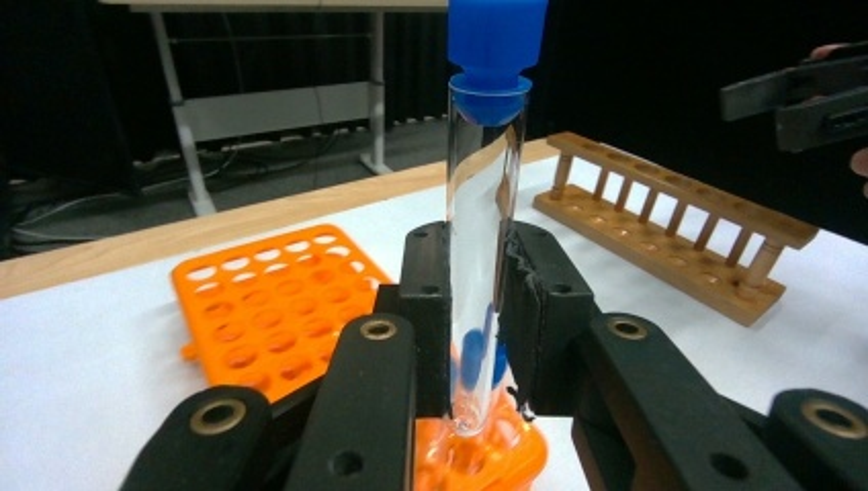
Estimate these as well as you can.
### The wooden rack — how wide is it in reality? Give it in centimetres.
9.0

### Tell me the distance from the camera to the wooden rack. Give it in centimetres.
38.4

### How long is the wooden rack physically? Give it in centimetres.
21.4

